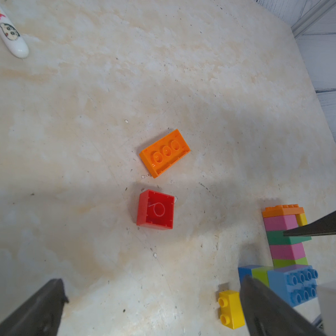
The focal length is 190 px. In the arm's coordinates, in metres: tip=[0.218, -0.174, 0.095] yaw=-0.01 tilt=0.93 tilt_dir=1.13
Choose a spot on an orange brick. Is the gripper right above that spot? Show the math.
Orange brick: pixel (164, 153)
Going straight down, the gripper lands at: (100, 270)
Gap right in the picture ≈ 0.060 m
Gap up in the picture ≈ 0.115 m
Picture right, in the arm's axes = (cos(yaw), sin(yaw)) = (cos(-0.01), sin(-0.01)) = (1.000, -0.010)
Picture up, in the arm's axes = (-sin(yaw), cos(yaw)) = (0.010, 1.000)
Move = gap right × picture right + gap up × picture up = 0.060 × (1.000, -0.010) + 0.115 × (0.010, 1.000) = (0.061, 0.114) m
Goal = tip + move = (0.218, -0.174) + (0.061, 0.114) = (0.279, -0.060) m
Distance to move = √(0.061² + 0.114²) = 0.129 m
Lined up (within 0.02 m)? 0.129 ≥ 0.02, so no
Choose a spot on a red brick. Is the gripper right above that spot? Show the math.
Red brick: pixel (155, 214)
Going straight down, the gripper lands at: (100, 270)
Gap right in the picture ≈ 0.043 m
Gap up in the picture ≈ 0.045 m
Picture right, in the arm's axes = (cos(yaw), sin(yaw)) = (cos(-0.01), sin(-0.01)) = (1.000, -0.010)
Picture up, in the arm's axes = (-sin(yaw), cos(yaw)) = (0.010, 1.000)
Move = gap right × picture right + gap up × picture up = 0.043 × (1.000, -0.010) + 0.045 × (0.010, 1.000) = (0.043, 0.045) m
Goal = tip + move = (0.218, -0.174) + (0.043, 0.045) = (0.261, -0.129) m
Distance to move = √(0.043² + 0.045²) = 0.062 m
Lined up (within 0.02 m)? 0.062 ≥ 0.02, so no
